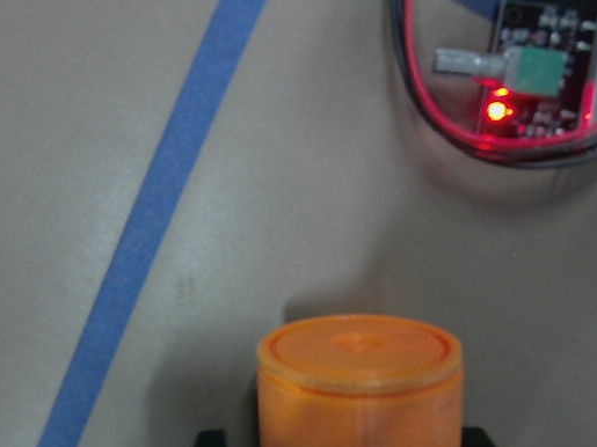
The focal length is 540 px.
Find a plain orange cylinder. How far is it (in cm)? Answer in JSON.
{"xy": [361, 391], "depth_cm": 10.2}
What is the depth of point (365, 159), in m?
0.136
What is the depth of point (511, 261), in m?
0.141
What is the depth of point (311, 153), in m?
0.135
